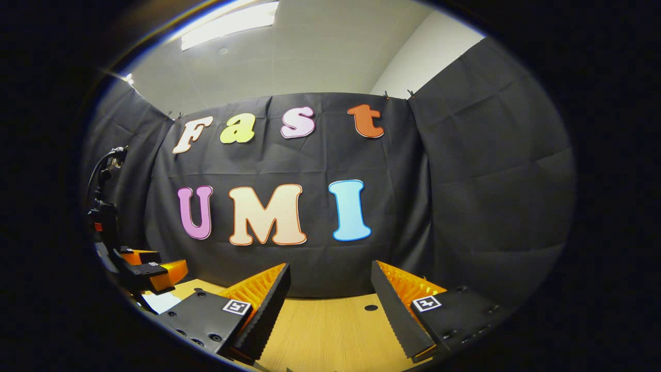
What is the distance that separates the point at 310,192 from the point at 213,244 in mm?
571

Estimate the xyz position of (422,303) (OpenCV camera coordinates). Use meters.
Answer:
(0.052, 0.074, 0.063)

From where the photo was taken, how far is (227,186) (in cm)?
69.1

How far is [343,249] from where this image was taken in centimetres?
68.5

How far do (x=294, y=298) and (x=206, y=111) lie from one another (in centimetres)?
149.3

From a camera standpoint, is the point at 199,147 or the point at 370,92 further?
the point at 370,92

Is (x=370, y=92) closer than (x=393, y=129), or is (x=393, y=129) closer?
(x=393, y=129)

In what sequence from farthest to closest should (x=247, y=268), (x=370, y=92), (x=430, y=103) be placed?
(x=370, y=92) > (x=430, y=103) > (x=247, y=268)

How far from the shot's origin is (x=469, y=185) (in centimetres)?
52.3

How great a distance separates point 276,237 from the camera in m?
0.662

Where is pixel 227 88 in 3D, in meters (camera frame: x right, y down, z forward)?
(-1.531, -1.692, 1.589)

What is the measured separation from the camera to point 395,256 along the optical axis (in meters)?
0.705

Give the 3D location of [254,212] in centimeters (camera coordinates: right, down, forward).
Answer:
(-34.5, 11.4, 67.3)

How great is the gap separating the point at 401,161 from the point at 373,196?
0.861ft

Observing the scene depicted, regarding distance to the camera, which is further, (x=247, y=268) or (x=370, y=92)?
(x=370, y=92)

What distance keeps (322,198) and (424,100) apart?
2.981 ft

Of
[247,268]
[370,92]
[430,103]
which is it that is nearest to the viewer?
[247,268]

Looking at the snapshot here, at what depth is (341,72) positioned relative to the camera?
5.444 feet

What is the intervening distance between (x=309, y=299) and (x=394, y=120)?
48.29 inches

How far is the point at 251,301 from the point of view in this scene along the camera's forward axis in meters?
0.075

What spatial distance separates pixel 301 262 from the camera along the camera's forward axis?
2.137ft

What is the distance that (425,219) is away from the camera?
0.735 m

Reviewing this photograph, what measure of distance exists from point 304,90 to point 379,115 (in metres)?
1.743
